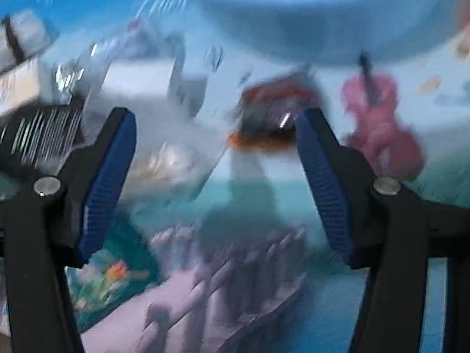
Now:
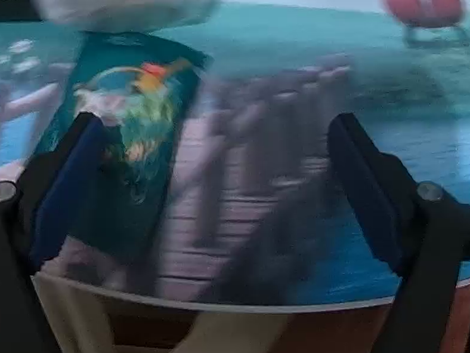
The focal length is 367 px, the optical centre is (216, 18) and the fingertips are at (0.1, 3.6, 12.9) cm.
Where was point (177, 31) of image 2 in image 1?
[176, 204]
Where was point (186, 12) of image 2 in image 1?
[179, 196]
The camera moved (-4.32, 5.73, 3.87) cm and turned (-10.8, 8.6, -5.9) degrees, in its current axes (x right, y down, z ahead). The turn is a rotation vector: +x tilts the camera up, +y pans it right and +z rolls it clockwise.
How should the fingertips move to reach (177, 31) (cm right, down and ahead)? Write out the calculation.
Match in image 1: (176, 204)
Lens distortion: too large to triangulate
Depth by eye ≈ 15.4 cm
Right of the camera = (x - centre x) * depth / focal length = (177 - 216) * 15.4 / 367 = -1.6 cm
Down from the camera = (y - centre y) * depth / focal length = (31 - 18) * 15.4 / 367 = 0.5 cm
From the fingertips = (right, down, depth) - fingertips = (-1.6, 0.5, 15.4) - (0.1, 3.6, 12.9) = (-1.7, -3.1, 2.5) cm
Between the fingers? no
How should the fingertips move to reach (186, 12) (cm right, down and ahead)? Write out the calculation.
Match in image 1: (179, 196)
Lens distortion: too large to triangulate
Depth by eye ≈ 14.9 cm
Right of the camera = (x - centre x) * depth / focal length = (186 - 216) * 14.9 / 367 = -1.2 cm
Down from the camera = (y - centre y) * depth / focal length = (12 - 18) * 14.9 / 367 = -0.2 cm
From the fingertips = (right, down, depth) - fingertips = (-1.2, -0.2, 14.9) - (0.1, 3.6, 12.9) = (-1.3, -3.8, 2.0) cm
Between the fingers? no
